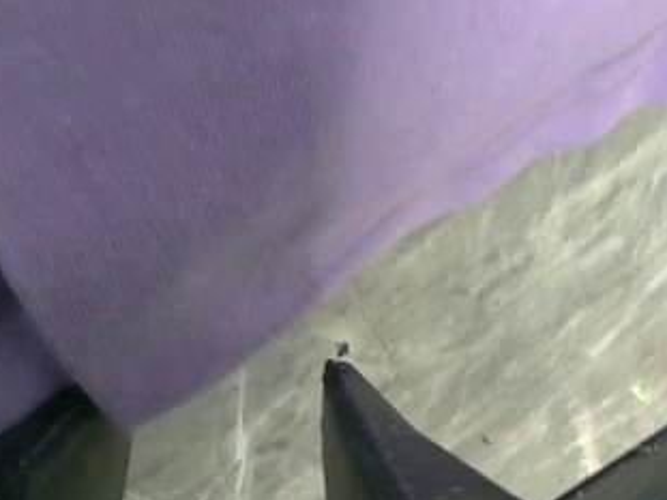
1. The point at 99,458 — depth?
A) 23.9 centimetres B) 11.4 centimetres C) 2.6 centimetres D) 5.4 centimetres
B
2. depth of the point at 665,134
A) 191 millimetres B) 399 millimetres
A
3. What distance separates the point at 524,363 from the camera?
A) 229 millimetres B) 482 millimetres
A
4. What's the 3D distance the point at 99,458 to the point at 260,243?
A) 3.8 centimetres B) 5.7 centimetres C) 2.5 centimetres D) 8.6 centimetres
A
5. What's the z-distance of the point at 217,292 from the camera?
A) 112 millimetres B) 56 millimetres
A
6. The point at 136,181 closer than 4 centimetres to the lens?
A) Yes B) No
B
